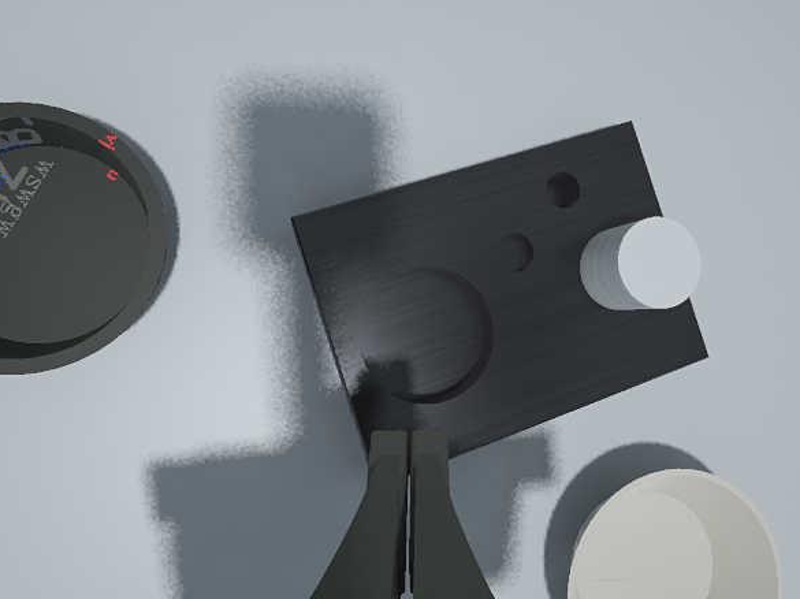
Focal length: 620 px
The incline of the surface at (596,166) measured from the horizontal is 0°.
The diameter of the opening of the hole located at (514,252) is 0.4 inches.
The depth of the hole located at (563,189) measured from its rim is 0.3 inches.
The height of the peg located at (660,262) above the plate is 0.8 inches.
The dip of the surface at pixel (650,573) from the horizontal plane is 0°.
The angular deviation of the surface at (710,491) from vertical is 28°.
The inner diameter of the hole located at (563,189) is 0.4 inches.
